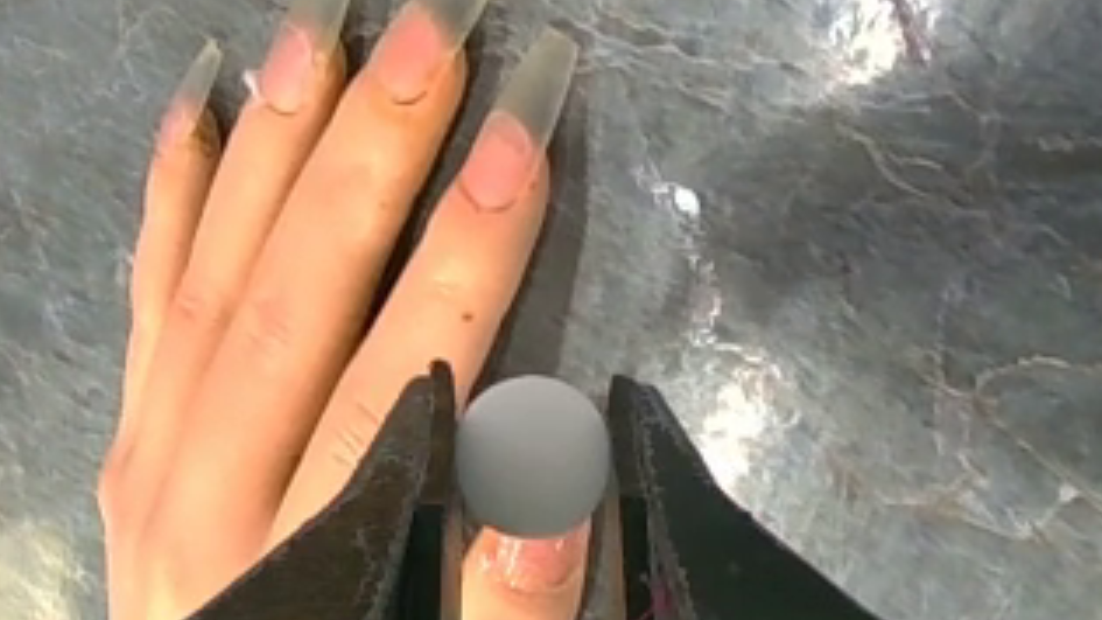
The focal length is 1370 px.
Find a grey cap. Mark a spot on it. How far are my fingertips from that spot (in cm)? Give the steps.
Where the fingertips would meet: pixel (542, 412), depth ≈ 14.9 cm
Grey cap: pixel (533, 436), depth ≈ 13.2 cm
Ahead = object depth − fingertip depth = 13.2 − 14.9 = -1.7 cm
Right of the fingertips ≈ -0.1 cm
Down from the fingertips ≈ 0.0 cm
Total distance = √(ahead² + right² + down²) = √((-1.7)² + (-0.1)² + 0.0²) = 1.7 cm
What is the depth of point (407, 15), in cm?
16.5
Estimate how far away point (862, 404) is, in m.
0.156
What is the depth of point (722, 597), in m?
0.088
